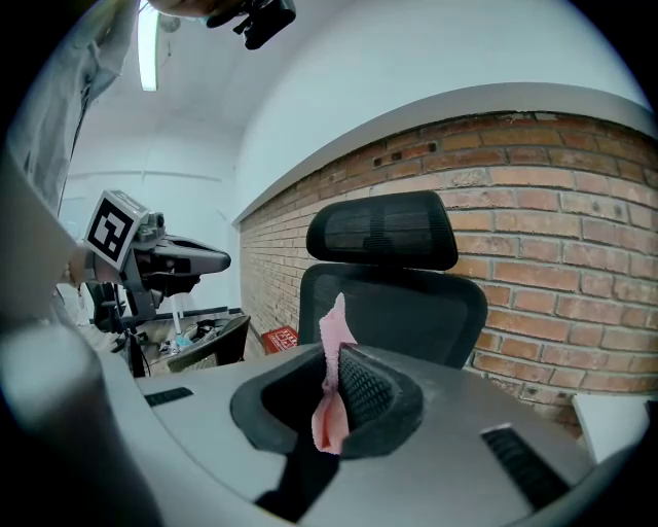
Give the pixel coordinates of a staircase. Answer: not found
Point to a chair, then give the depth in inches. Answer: (396, 273), 17.0 inches
